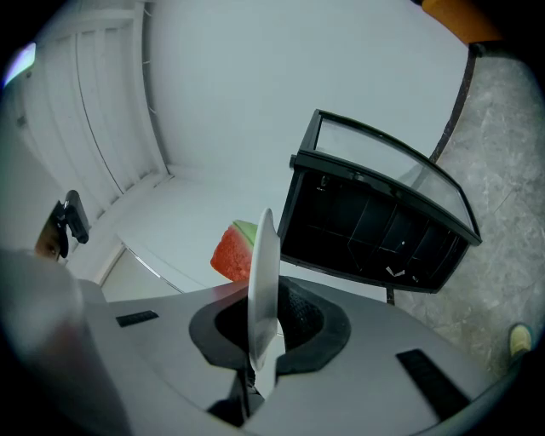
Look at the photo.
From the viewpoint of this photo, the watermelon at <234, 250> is 12.0 centimeters away.
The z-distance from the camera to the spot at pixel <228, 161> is 108.4 centimeters.
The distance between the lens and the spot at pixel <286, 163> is 99.0 centimeters.
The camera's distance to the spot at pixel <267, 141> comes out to 89.3 centimeters.
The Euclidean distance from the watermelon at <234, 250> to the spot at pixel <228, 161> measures 115.3 centimeters.
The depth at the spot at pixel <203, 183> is 131.4 centimeters.
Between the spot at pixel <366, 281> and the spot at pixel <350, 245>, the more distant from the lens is the spot at pixel <350, 245>.
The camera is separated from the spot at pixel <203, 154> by 107.4 centimeters.
